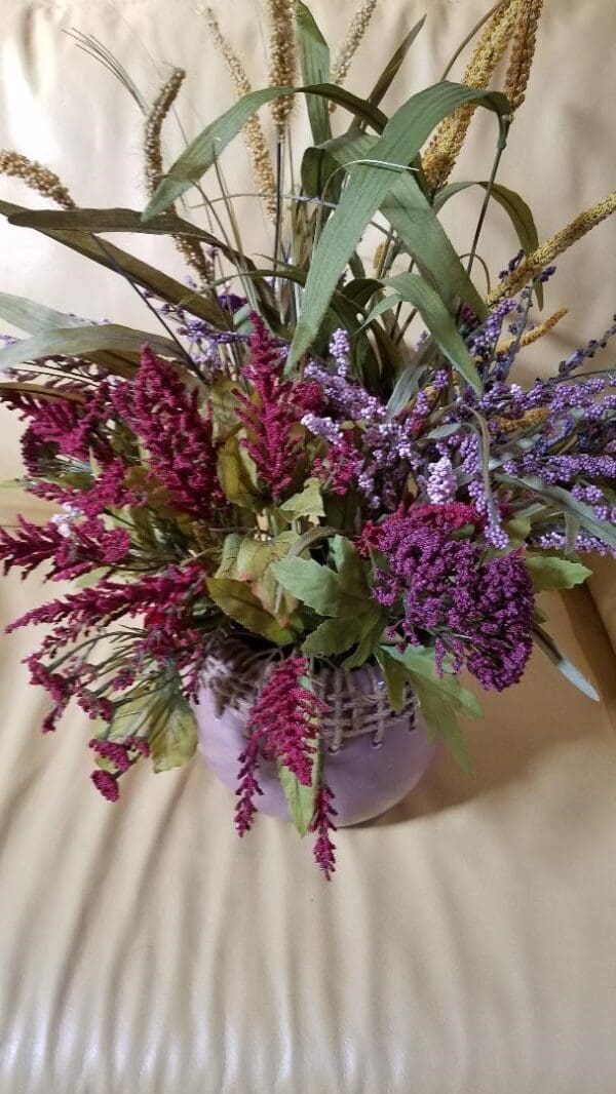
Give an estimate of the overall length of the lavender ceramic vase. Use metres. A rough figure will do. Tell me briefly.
close to 0.20 metres

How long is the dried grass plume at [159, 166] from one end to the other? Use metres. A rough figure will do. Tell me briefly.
Roughly 0.13 metres at its longest.

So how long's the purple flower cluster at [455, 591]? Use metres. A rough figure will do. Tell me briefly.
Looks like 0.12 metres.

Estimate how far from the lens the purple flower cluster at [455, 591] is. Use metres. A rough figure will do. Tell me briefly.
Maybe 0.64 metres.

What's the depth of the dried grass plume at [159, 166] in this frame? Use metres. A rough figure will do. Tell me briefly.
Around 0.73 metres.

